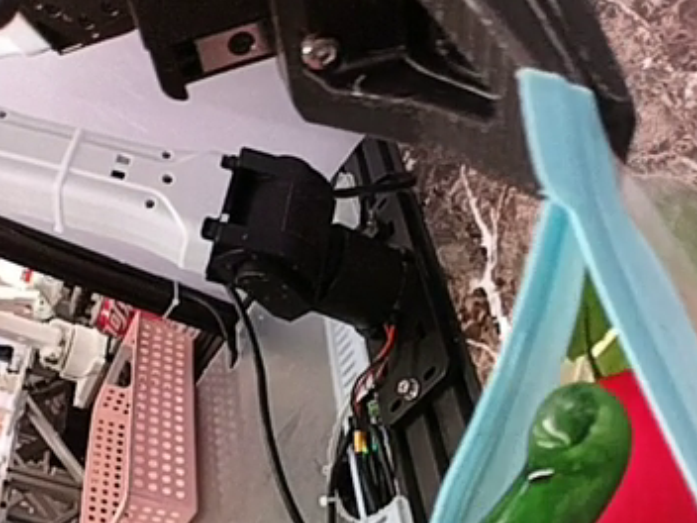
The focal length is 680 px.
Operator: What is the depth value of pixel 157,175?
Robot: 39.0 cm
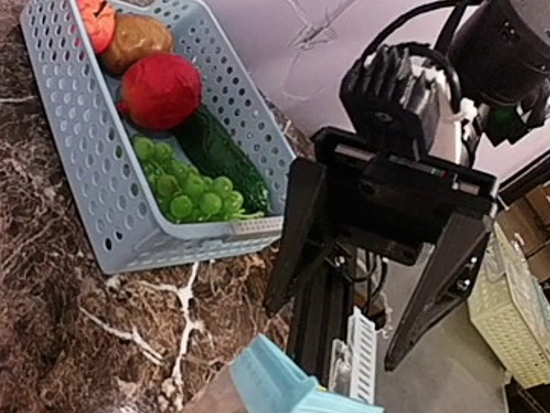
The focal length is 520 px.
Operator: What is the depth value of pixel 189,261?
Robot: 42.8 cm
